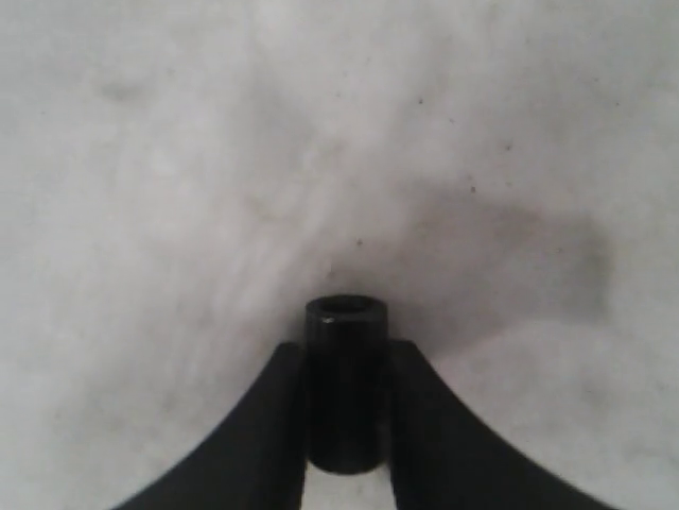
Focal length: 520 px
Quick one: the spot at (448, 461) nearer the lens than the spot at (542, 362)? Yes
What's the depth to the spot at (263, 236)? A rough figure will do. ~0.12 meters
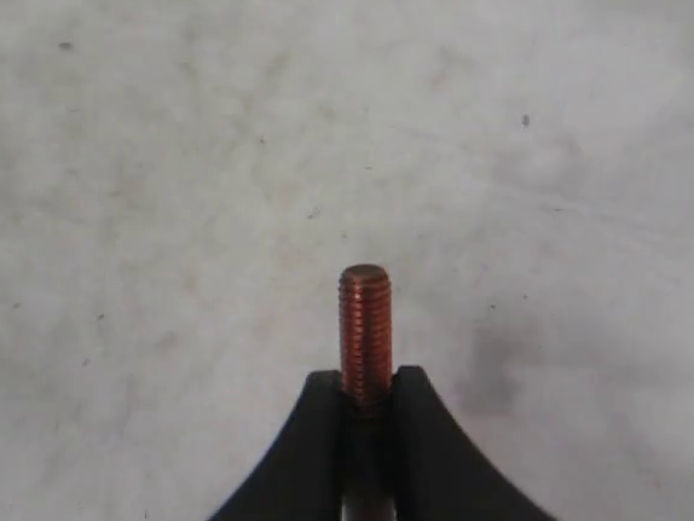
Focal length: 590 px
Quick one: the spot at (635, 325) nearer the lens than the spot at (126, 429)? Yes
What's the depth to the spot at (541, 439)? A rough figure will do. ~0.17 meters
